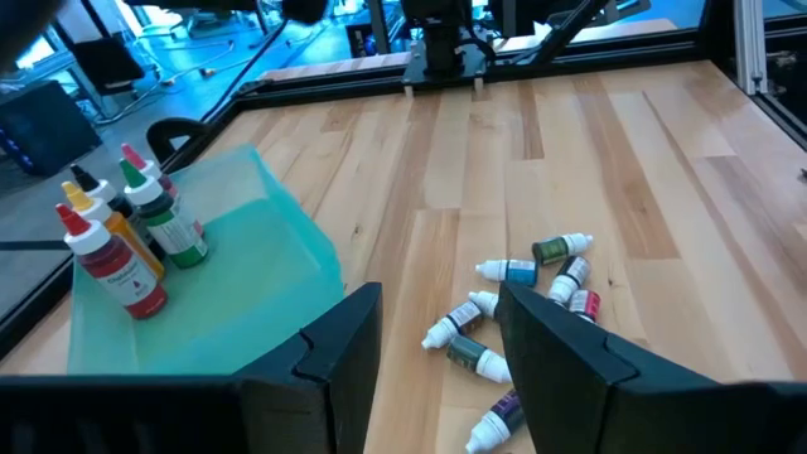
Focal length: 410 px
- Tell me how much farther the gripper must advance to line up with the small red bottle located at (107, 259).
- Approximately 20.2 centimeters.
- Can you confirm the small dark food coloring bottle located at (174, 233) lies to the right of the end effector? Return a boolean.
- False
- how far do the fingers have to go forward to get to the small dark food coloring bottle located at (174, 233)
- Approximately 26.6 centimeters.
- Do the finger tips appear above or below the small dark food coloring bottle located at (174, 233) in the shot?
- Below.
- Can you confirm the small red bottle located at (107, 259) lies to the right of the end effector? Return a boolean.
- False
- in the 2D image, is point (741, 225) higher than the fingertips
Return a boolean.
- True.
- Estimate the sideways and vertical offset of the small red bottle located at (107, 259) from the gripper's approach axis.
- 25.2 centimeters left, 7.8 centimeters down.
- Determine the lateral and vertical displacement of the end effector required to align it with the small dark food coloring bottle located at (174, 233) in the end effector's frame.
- 23.3 centimeters left, 8.0 centimeters down.
